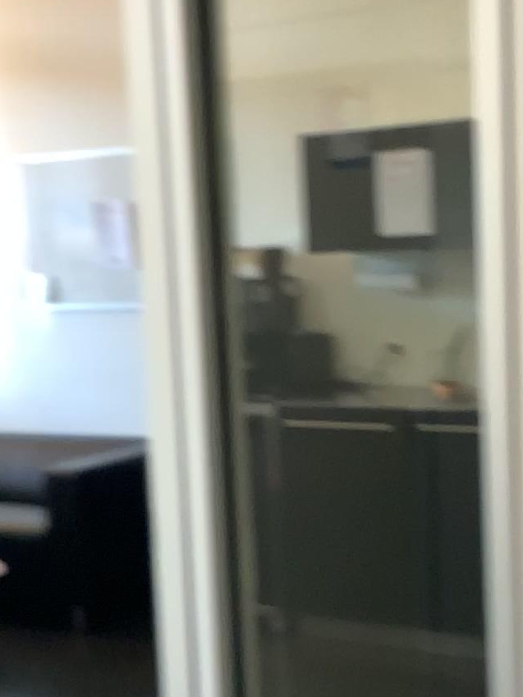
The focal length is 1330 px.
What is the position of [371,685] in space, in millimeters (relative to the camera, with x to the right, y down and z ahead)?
(355, 1089, 4256)

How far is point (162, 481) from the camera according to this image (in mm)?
1774

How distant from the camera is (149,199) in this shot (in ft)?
5.75

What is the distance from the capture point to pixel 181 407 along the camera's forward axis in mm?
1739

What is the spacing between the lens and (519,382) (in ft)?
4.78

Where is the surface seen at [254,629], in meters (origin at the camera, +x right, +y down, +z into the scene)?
(-0.01, 0.38, 1.77)

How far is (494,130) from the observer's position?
4.72ft

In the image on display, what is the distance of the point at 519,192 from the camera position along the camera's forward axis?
1437 mm

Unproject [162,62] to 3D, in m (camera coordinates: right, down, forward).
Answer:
(-0.13, -0.36, 1.72)

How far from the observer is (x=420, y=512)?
4581 mm

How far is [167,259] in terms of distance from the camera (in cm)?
173

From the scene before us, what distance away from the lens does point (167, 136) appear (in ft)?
5.70
